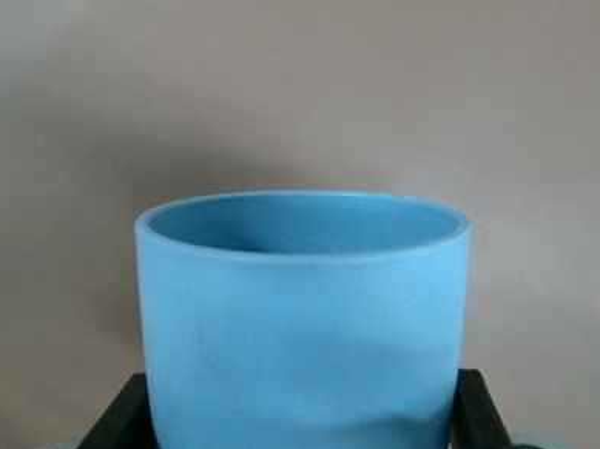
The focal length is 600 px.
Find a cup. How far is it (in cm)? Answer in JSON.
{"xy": [303, 310], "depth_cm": 11.1}
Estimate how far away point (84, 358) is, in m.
0.320
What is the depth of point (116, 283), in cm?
32.2
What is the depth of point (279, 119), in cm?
32.7
